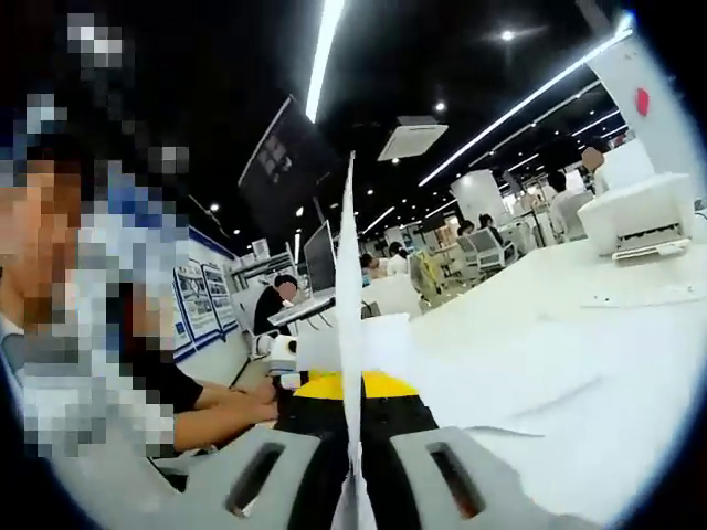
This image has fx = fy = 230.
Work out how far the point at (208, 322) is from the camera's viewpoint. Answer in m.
~2.64 m
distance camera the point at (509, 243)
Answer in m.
~2.56 m
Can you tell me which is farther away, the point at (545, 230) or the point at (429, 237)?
the point at (429, 237)
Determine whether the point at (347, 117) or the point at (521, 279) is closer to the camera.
the point at (521, 279)
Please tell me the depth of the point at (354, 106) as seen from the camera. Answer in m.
~2.31 m
